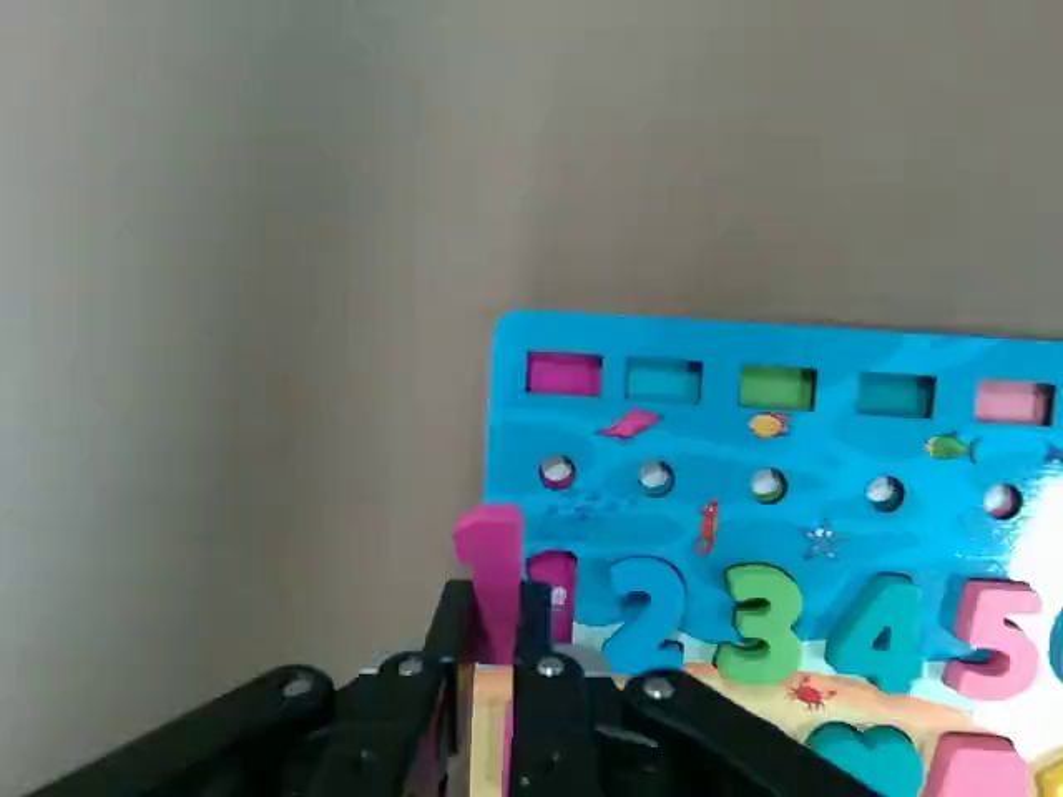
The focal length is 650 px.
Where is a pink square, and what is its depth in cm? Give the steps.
Pixel: (562, 374)
Endpoints: (526, 372), (599, 376)
Apparent size = sqrt((599 - 526)^2 + (376 - 372)^2) = 73 px
Physical size: about 2.5 cm
Depth = focal length * physical size / apparent size = 650 * 2.5 / 73 = 22.3 cm
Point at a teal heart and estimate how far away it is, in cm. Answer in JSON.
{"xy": [881, 756], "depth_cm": 21.5}
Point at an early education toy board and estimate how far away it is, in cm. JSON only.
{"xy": [809, 515], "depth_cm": 21.5}
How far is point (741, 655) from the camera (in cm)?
21.5
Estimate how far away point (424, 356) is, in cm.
22.1
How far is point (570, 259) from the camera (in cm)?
21.6
